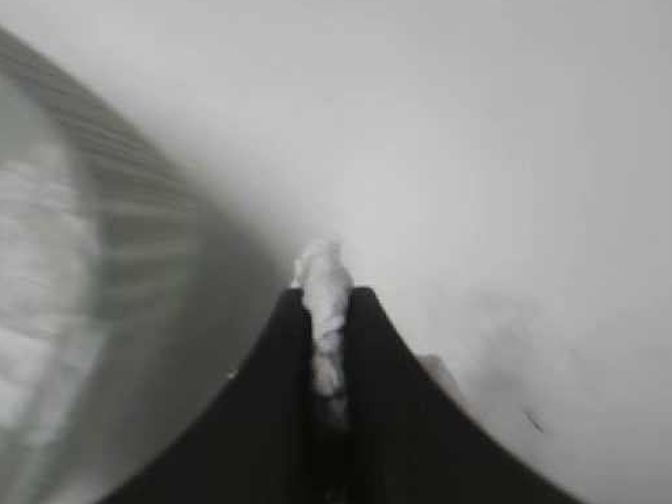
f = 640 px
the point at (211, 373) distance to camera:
0.256m.
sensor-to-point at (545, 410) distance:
0.227m.
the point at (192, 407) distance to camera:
0.257m.
